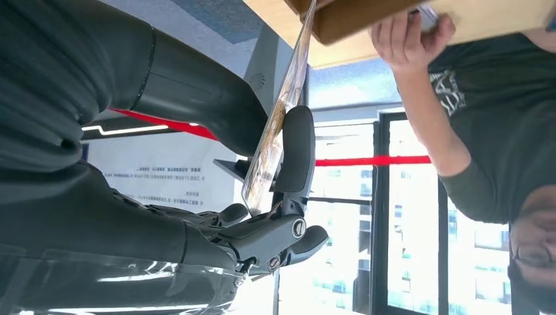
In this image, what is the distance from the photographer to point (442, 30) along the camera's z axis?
1.400 ft

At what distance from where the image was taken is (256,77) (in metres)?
1.40

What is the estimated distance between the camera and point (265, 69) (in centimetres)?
137.9
